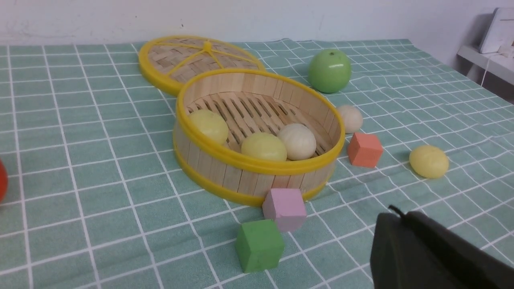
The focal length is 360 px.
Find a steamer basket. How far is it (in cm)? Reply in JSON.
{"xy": [261, 101], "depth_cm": 55.0}
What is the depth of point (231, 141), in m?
0.461
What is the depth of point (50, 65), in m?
0.555
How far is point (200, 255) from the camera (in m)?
0.349
